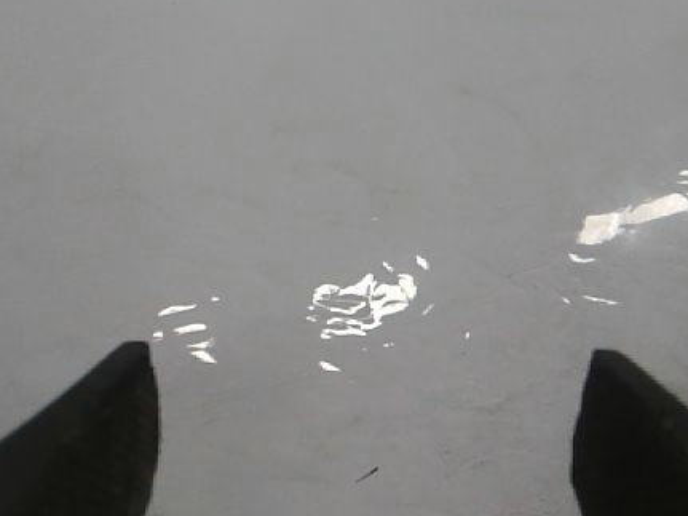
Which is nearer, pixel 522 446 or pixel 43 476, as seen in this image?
pixel 43 476

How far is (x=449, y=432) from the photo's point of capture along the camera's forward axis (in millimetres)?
221

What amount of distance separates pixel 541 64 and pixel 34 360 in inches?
6.35

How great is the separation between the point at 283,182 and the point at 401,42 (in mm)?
54

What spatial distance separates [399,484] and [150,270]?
0.09 metres

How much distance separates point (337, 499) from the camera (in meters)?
0.21

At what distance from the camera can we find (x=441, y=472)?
22.0 cm

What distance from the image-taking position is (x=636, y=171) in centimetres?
23.9

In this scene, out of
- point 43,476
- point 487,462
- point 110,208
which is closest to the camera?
point 43,476

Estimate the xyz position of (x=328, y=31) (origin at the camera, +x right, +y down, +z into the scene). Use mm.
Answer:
(-5, -63, 216)

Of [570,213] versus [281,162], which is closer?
[281,162]

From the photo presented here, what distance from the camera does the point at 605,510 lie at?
0.349 feet

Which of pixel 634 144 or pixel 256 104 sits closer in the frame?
pixel 256 104

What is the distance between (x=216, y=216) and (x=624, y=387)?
128 millimetres

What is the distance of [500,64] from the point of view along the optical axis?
229 millimetres

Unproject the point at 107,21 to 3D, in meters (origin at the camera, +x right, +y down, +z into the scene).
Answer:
(-0.061, -0.061, 0.200)

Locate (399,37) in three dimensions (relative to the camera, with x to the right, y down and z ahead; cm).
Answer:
(1.6, -6.3, 22.1)

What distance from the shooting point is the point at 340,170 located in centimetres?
21.6

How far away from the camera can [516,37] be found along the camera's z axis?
0.758ft

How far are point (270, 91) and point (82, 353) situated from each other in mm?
82

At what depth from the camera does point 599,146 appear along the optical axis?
236mm

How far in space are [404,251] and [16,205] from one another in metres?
0.10

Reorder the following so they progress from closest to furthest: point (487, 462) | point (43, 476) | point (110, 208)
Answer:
point (43, 476) → point (110, 208) → point (487, 462)
